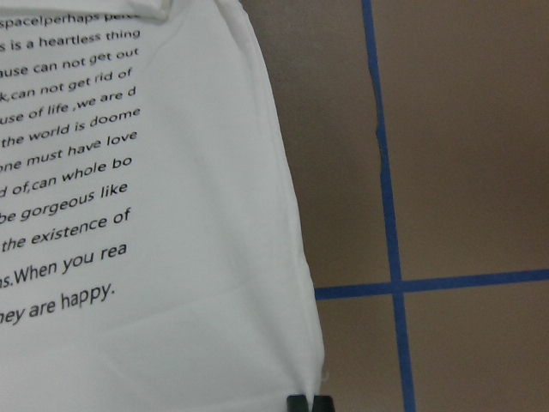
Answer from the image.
distance from camera to the spot at (442,307)? Use a full sentence. Along the camera's viewing axis, the spot at (442,307) is 0.351 meters out.
camera to the spot at (407,228) distance pls
Use a full sentence. The z-distance from the camera to the spot at (407,228) is 0.361 meters.
Which object lies further away from the lens, the spot at (103,165) or the spot at (331,383)? Use a full sentence. Of the spot at (103,165) and the spot at (331,383), the camera is farther from the spot at (331,383).
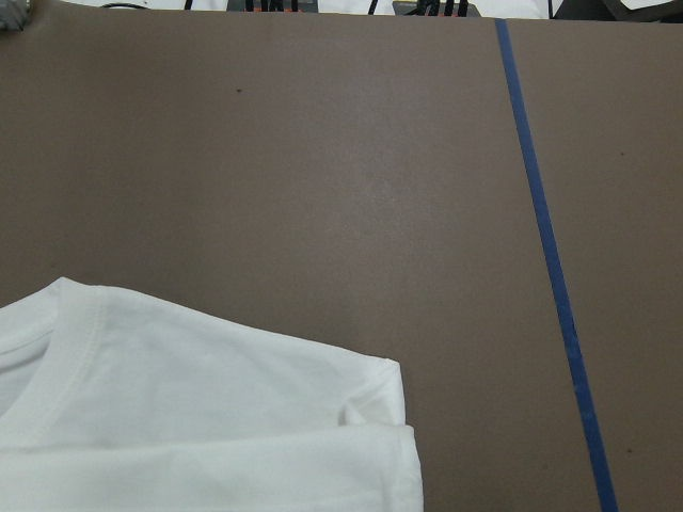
distance from camera to the spot at (225,104)? Use a full sentence. Along the camera's viewing axis, the spot at (225,104) is 0.363 meters out.
camera to the spot at (253,406) distance pls
Use a full sentence. The z-distance from the camera to the spot at (253,406) is 0.285 meters.
Which object lies further away from the lens, the spot at (499,287) or the spot at (126,397)? Use a full sentence. Of the spot at (499,287) and the spot at (126,397), the camera is farther from the spot at (499,287).
